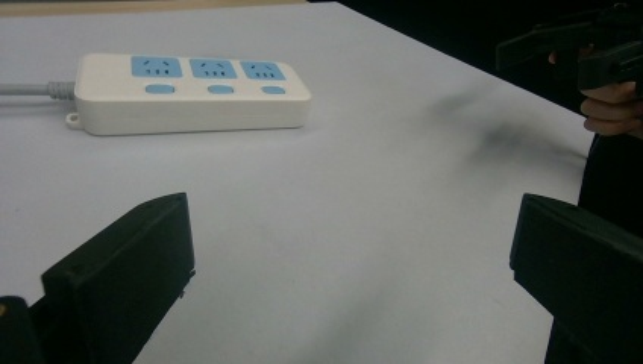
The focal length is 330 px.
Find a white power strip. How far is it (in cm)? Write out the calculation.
Pixel: (143, 94)
Edge pixels: (75, 94), (310, 94)
Size in pixels = 310 - 75 = 235 px
True size ~ 16.5 cm
Distance = focal length * true size / size in pixels = 330 * 16.5 / 235 = 23.2 cm
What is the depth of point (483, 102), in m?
0.437
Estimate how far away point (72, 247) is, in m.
0.165
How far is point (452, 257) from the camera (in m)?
0.222
